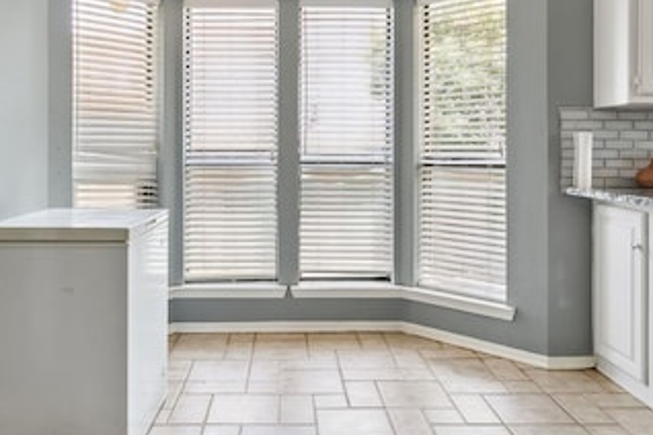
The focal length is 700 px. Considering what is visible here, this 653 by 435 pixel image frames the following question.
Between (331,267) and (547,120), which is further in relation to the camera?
(331,267)

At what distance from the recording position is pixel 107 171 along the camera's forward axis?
13.1 feet

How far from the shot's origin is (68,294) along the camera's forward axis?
97.2 inches

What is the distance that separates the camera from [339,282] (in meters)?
4.41

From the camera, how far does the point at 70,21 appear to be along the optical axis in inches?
144

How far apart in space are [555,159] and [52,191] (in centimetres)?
268

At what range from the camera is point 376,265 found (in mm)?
4414

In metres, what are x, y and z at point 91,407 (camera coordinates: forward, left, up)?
(2.53, 0.83, -0.66)

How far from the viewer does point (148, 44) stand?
411 centimetres

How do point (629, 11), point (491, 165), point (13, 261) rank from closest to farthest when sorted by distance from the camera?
point (13, 261) < point (629, 11) < point (491, 165)

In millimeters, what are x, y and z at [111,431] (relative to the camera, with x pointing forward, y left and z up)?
(2539, 761, -748)

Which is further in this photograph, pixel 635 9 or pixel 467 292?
pixel 467 292

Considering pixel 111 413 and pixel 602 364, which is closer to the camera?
pixel 111 413

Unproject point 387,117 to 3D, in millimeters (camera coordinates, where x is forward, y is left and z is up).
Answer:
(4336, -374, 628)

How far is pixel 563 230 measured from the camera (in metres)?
3.75

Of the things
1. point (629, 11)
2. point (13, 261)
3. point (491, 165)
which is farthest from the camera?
point (491, 165)

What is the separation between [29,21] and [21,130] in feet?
1.79

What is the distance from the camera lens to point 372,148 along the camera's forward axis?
4.34 meters

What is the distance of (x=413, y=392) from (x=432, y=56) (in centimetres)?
198

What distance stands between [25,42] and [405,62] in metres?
2.20

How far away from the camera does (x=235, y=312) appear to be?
171 inches

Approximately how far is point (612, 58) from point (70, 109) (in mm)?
2846

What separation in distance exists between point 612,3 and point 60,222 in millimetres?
2803
